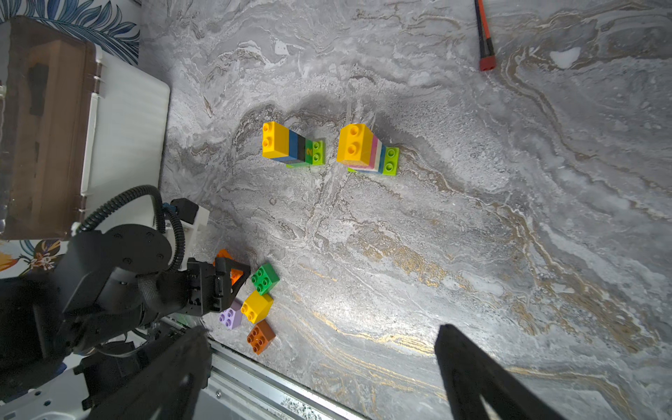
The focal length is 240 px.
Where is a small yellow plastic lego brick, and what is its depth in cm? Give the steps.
Location: (276, 133)
Opposite edges: (262, 140), (289, 140)
Apparent size = 289 - 262 = 27 px
Real size ≈ 3.3 cm
Distance from the camera = focal length * real size / apparent size = 240 * 3.3 / 27 = 29.3 cm
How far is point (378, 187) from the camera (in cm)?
30.4
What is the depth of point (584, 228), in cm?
21.5
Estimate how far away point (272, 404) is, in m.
0.372
